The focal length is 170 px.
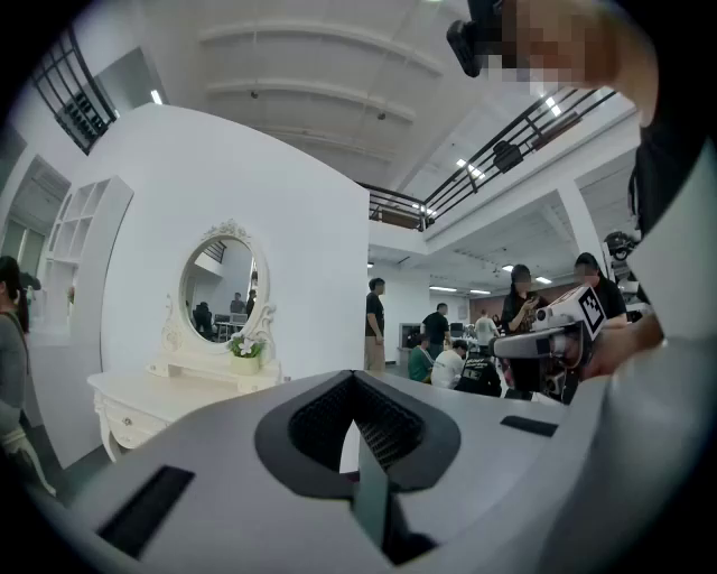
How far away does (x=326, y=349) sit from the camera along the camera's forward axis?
896 millimetres

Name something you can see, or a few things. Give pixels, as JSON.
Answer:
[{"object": "table", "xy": [136, 394]}]

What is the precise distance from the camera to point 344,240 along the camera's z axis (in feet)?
3.318

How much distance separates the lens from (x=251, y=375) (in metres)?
0.643

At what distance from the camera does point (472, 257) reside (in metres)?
3.135

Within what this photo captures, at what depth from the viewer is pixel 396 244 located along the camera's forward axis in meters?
3.084

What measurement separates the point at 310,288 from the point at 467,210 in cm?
255.4

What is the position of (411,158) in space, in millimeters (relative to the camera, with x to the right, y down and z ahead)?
(1239, -2956, 3219)

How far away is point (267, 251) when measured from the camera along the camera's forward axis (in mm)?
885

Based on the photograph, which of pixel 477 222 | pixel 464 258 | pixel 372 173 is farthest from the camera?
pixel 372 173

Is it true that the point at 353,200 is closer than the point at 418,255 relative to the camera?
Yes

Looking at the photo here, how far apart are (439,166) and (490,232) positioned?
2316 mm

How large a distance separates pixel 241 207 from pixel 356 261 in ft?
2.634

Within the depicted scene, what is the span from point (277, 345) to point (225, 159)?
1.365 m

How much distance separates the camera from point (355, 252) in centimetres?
102.0

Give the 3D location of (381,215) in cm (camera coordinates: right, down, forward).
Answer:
(51.6, -154.8, 344.5)

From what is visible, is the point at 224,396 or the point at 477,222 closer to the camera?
the point at 224,396

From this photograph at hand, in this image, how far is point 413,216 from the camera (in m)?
3.537
